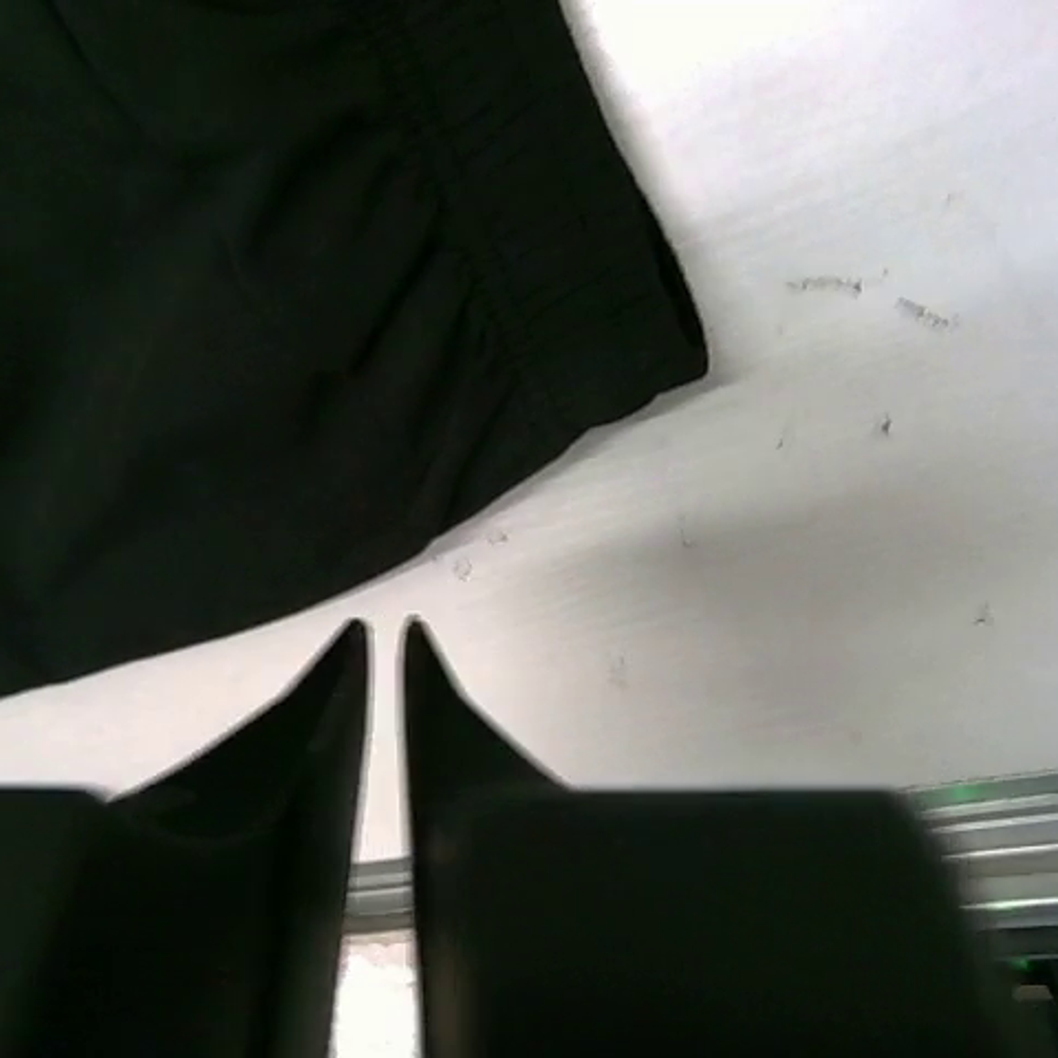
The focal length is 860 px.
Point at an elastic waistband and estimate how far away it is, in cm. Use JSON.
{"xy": [569, 254], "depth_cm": 19.5}
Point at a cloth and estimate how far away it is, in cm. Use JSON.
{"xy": [139, 318], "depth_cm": 23.2}
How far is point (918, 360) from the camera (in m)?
0.185
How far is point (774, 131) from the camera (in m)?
0.174
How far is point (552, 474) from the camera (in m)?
0.222
